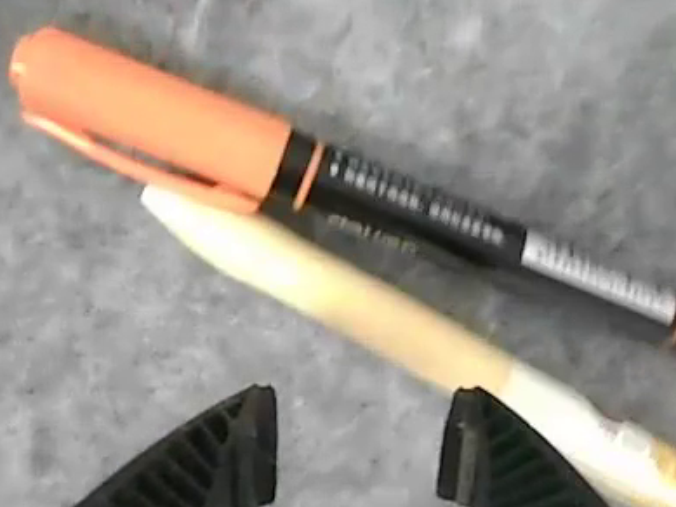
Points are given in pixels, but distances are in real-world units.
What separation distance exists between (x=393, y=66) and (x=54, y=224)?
2.46 inches

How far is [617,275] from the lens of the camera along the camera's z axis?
128 millimetres

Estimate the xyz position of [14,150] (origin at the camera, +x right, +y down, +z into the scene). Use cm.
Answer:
(-5.3, -1.7, 12.9)

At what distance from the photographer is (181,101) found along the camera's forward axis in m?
0.116

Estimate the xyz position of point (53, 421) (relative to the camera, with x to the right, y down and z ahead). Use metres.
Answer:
(-0.054, 0.032, 0.148)

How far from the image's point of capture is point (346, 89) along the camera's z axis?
0.124 m

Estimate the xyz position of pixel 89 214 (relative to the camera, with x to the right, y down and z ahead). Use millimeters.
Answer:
(-42, -7, 133)

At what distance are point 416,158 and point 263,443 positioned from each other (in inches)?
2.02

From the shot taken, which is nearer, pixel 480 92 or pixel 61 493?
pixel 480 92

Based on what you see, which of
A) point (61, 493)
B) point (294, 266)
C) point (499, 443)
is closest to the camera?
point (499, 443)

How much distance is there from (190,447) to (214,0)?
6.6 cm

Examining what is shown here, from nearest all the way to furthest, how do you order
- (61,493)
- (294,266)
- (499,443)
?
(499,443) → (294,266) → (61,493)

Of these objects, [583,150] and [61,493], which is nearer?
[583,150]

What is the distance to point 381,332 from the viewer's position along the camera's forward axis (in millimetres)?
133

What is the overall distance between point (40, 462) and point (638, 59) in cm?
12.9

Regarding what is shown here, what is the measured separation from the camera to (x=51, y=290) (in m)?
0.138

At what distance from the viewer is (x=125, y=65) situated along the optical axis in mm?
116

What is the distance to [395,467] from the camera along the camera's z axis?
0.493ft

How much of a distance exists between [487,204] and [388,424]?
46 millimetres

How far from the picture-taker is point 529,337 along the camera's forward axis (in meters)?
0.140

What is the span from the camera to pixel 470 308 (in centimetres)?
13.8
